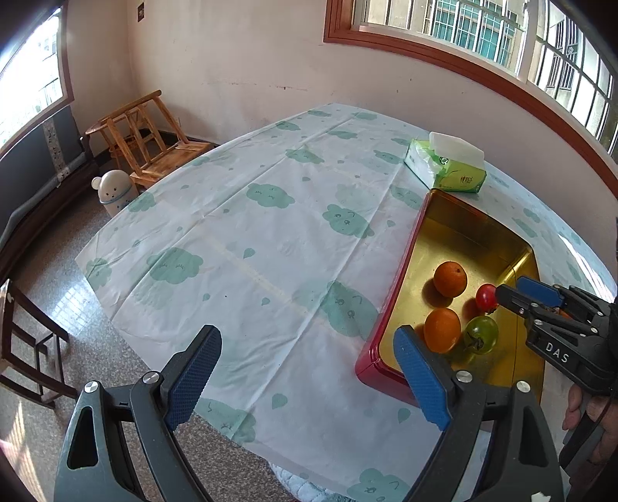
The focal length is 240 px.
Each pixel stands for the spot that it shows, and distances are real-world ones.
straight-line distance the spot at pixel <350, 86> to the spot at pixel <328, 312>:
92.9 cm
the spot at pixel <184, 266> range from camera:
22.4 cm
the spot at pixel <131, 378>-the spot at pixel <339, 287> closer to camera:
The spot at pixel <339, 287>
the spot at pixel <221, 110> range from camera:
119.2 cm
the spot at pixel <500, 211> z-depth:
33.5 cm
